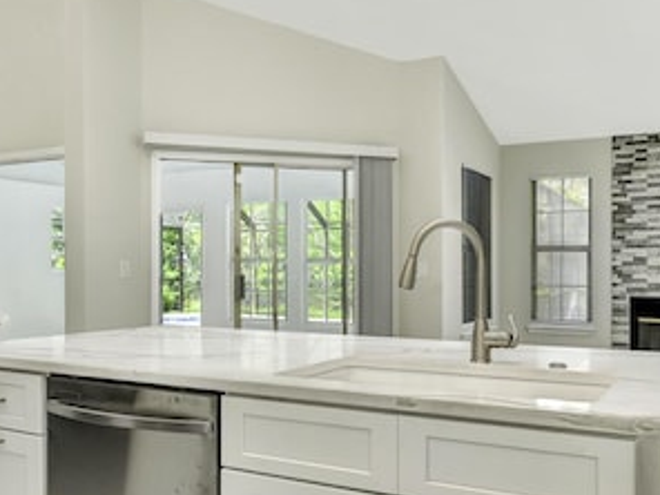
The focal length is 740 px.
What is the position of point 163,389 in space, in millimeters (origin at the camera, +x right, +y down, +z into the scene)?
(-408, 352, 1803)

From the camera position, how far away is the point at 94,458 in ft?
6.29

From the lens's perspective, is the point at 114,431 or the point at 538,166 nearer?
the point at 114,431

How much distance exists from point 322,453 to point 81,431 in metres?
0.75

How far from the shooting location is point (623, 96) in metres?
6.32

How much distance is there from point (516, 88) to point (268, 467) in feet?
17.6

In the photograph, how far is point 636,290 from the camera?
6960mm

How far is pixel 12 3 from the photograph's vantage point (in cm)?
562

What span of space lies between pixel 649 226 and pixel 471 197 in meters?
1.82

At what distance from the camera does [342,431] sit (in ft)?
5.08

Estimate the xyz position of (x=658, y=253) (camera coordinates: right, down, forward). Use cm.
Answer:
(311, 6, 691)

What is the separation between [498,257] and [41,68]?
4.49 meters

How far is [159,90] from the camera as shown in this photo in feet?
18.2

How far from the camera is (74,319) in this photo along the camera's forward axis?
486cm

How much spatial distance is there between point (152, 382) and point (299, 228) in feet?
14.7

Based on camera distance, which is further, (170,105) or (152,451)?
(170,105)

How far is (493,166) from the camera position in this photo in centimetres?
736

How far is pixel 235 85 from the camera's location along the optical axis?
5704 mm

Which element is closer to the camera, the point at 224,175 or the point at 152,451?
the point at 152,451

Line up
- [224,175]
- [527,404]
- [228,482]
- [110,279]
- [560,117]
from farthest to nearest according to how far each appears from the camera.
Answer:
[224,175] → [560,117] → [110,279] → [228,482] → [527,404]

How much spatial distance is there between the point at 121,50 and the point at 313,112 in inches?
57.1

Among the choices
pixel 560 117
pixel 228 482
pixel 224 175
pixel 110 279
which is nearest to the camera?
pixel 228 482

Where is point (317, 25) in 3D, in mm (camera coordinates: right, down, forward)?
(-85, -1631, 5678)
